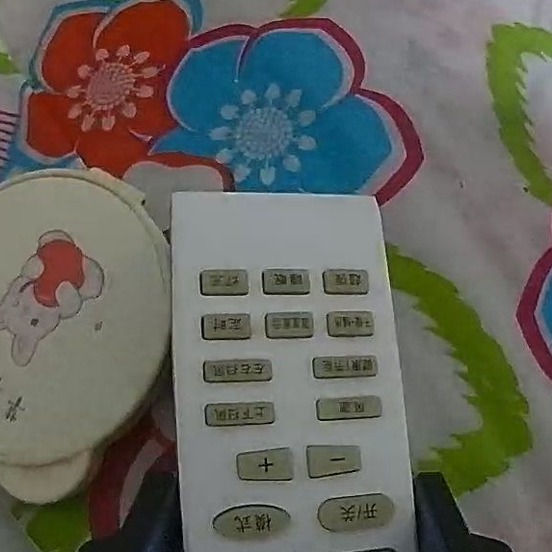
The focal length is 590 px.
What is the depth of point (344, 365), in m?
0.11
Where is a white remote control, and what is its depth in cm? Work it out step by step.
Location: (290, 403)
Opposite edges: (182, 496), (411, 476)
Span in pixels = √((411 - 182)² + (496 - 476)²) = 230 px
Actual span ≈ 4.2 cm
Depth = focal length × actual span / span in pixels = 590 × 4.2 / 230 = 10.8 cm
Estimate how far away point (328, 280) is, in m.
0.12
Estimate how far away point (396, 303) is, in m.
0.14
